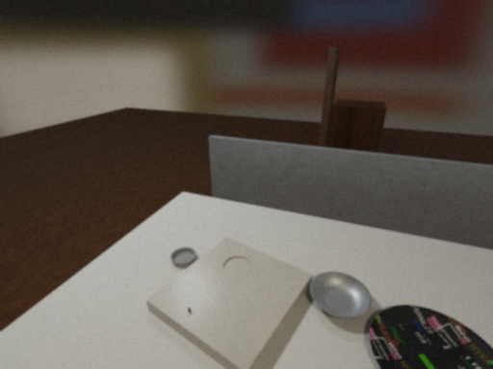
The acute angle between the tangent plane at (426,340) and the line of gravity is 90°.
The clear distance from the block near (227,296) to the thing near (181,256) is 0.8 inches.
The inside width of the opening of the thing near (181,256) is 1.7 inches.
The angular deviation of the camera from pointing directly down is 64°.
